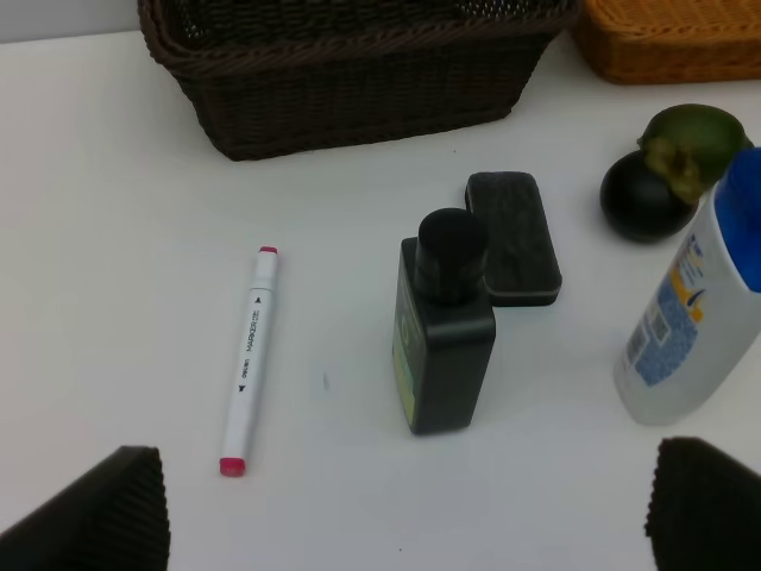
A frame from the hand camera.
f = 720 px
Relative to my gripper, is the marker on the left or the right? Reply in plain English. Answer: From what I can see, left.
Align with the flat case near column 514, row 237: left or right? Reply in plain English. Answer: From what I can see, right.
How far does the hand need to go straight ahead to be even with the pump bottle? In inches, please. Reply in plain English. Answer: Still 7.3 inches.
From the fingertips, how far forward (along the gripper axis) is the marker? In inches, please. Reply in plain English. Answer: About 10.3 inches, forward only.
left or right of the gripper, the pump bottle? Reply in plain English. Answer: Right, I think.
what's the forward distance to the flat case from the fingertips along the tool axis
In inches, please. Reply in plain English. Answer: Close to 13.7 inches.
